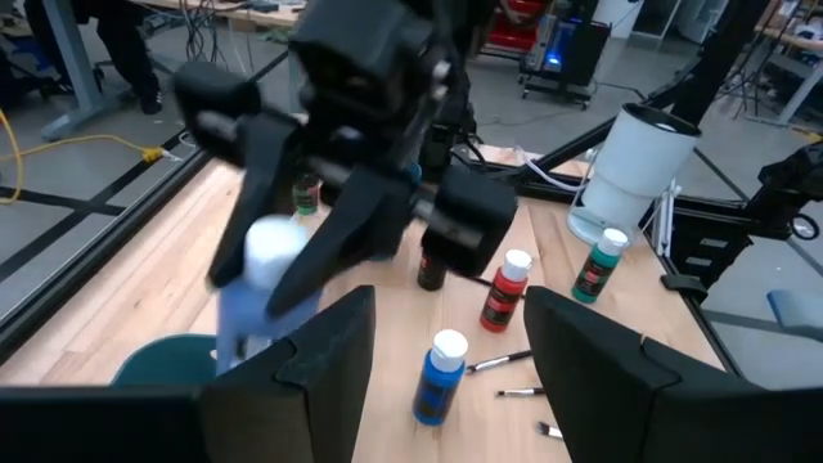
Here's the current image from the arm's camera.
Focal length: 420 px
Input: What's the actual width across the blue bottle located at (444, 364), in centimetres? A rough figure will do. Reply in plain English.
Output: A gripper closing on the blue bottle located at (444, 364) needs an opening of about 3cm.
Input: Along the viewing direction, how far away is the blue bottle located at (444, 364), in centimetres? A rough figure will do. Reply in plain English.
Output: The range from the camera to the blue bottle located at (444, 364) is 32cm.
